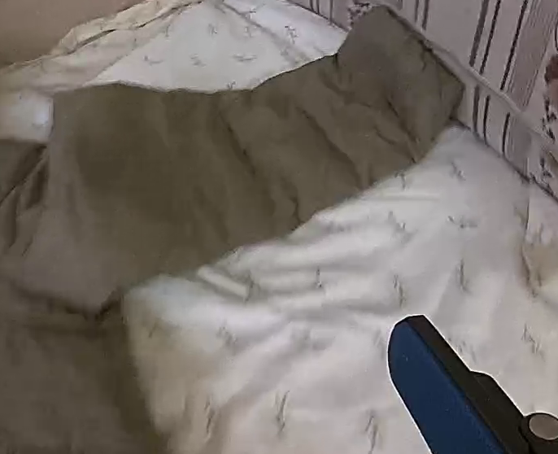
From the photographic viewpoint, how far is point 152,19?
0.574m

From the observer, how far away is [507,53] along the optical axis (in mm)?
334

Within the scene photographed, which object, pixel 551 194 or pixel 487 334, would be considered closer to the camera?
pixel 487 334

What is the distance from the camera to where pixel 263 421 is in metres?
0.295

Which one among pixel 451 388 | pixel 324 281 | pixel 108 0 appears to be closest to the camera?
pixel 451 388

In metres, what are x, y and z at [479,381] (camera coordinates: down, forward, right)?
(0.031, 0.090, 0.040)

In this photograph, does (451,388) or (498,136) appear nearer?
(451,388)

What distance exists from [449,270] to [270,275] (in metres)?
0.131

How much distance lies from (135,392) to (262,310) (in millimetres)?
104

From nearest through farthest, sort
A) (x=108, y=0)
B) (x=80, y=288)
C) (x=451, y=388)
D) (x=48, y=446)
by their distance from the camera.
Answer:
1. (x=451, y=388)
2. (x=48, y=446)
3. (x=80, y=288)
4. (x=108, y=0)

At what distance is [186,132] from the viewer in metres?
0.395

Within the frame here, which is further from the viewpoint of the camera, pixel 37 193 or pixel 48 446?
pixel 37 193

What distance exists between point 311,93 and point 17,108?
0.331 m

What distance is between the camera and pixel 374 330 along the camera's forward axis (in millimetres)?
328

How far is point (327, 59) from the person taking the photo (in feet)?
1.574

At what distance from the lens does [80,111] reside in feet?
1.166

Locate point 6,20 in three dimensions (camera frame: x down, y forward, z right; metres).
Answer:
(-0.254, 0.515, -0.333)

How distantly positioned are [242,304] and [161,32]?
0.374 metres

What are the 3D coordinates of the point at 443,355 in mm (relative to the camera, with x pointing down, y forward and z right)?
(27, 100, 35)

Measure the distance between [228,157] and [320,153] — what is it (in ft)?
0.248

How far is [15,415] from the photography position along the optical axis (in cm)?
26.9

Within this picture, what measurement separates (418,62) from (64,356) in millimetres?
359

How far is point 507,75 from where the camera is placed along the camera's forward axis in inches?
13.53
